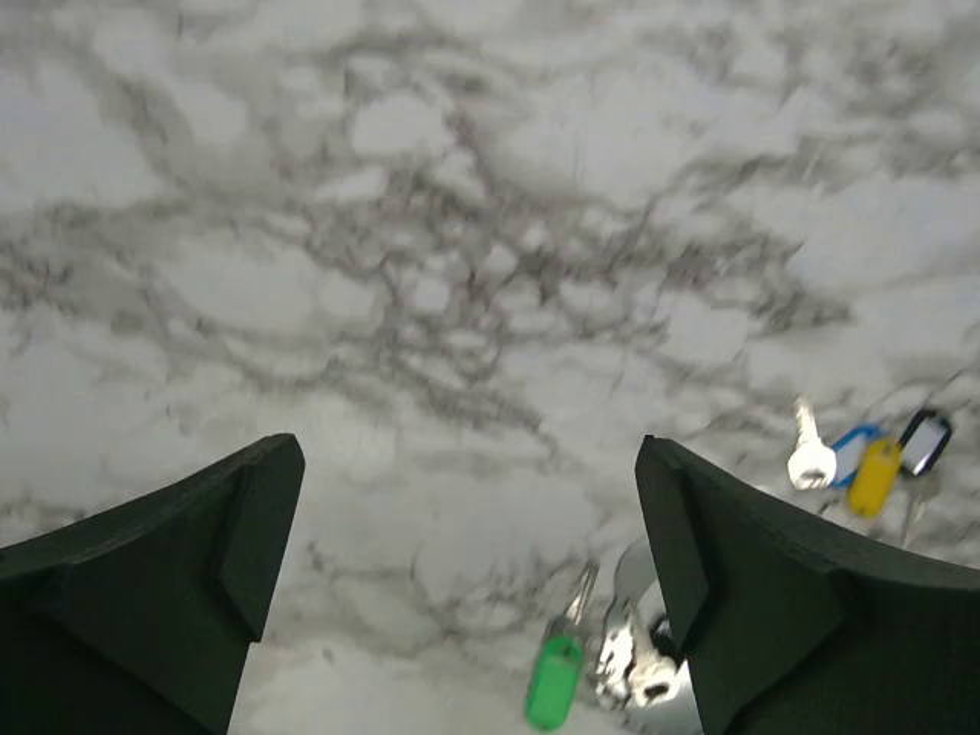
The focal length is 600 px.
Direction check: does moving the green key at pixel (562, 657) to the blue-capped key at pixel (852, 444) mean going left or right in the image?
Right.
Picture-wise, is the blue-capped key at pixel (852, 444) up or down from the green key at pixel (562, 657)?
Up.
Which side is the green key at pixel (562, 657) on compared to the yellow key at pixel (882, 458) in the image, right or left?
Left.
